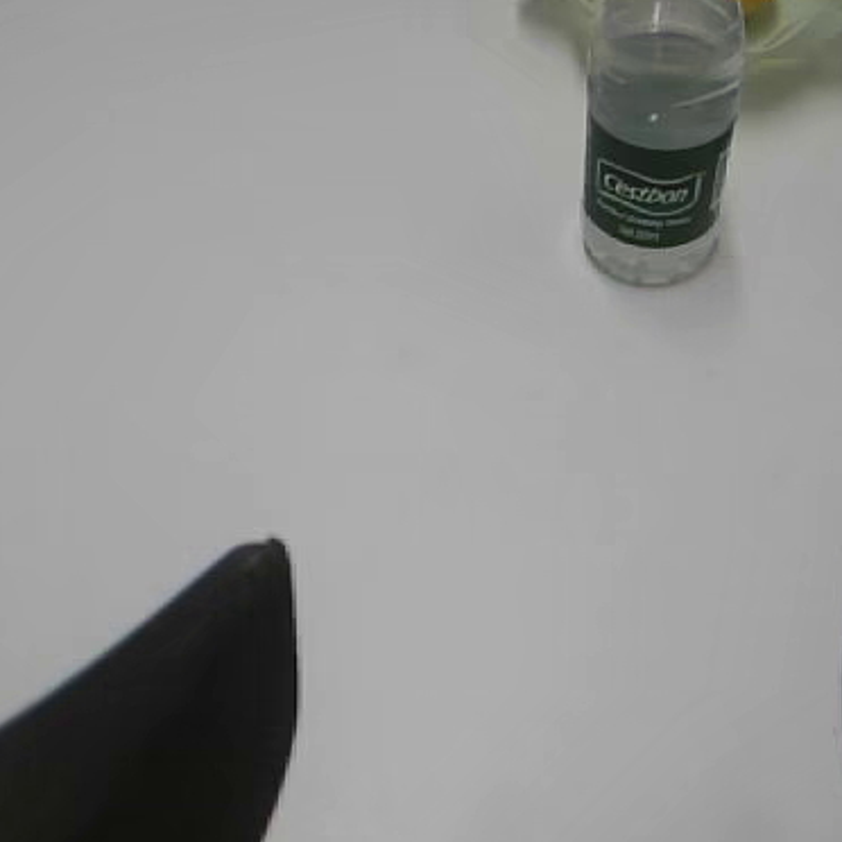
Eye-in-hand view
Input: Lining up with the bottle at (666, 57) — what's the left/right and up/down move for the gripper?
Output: Right: 3.9 cm, up: 2.3 cm
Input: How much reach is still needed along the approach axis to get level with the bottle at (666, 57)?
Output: Approximately 30.7 cm
